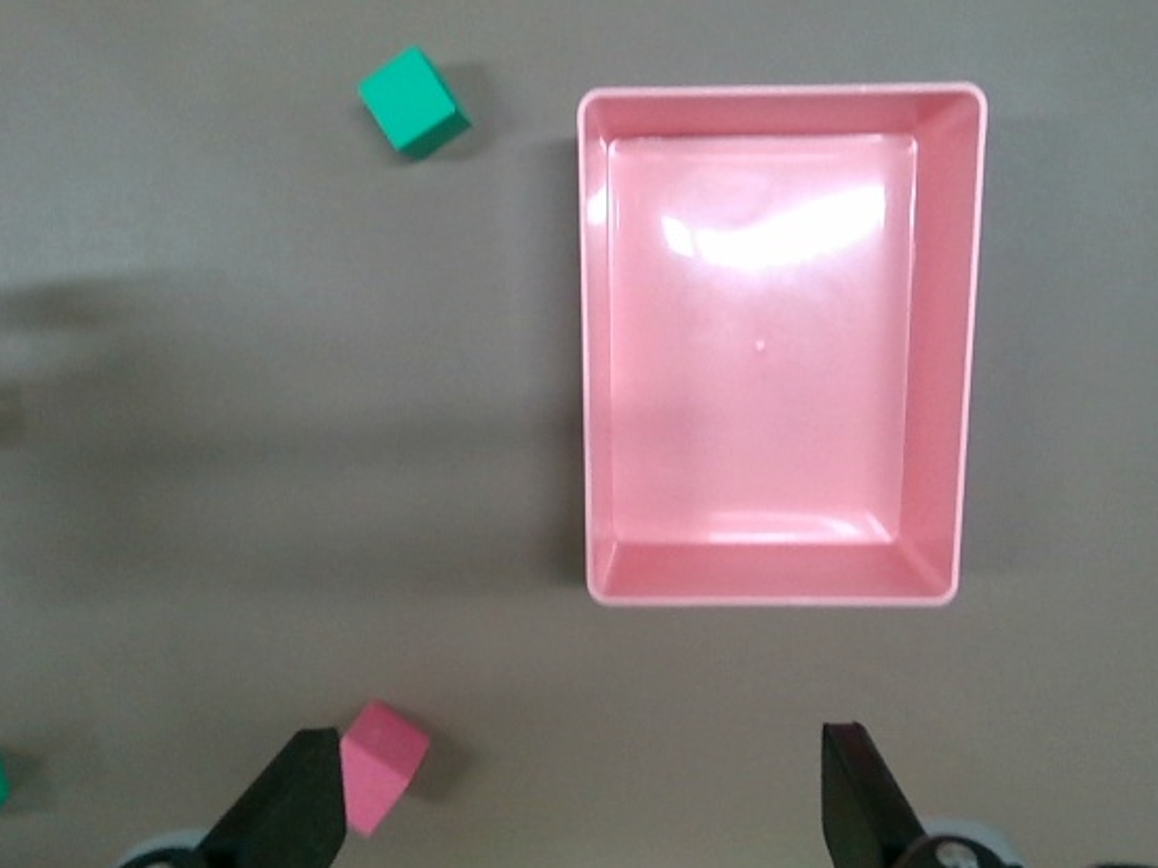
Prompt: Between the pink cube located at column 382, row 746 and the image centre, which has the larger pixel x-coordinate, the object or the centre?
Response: the centre

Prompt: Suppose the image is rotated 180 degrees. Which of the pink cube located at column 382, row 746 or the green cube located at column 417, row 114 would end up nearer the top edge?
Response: the pink cube

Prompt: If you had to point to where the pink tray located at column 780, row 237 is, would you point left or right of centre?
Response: right

